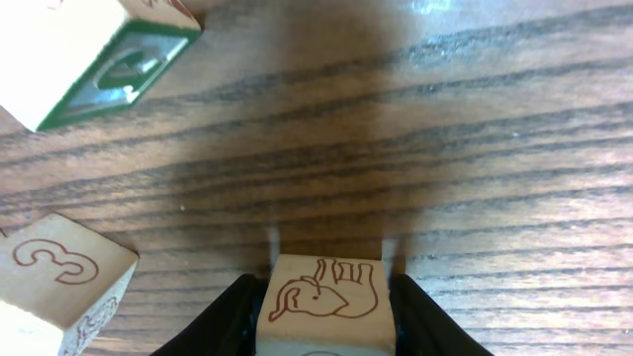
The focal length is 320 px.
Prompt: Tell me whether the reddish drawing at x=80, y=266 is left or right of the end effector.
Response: left

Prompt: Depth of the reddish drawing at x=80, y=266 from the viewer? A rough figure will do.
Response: 3 inches

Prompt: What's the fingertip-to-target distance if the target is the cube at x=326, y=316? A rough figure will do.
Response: 1 inch

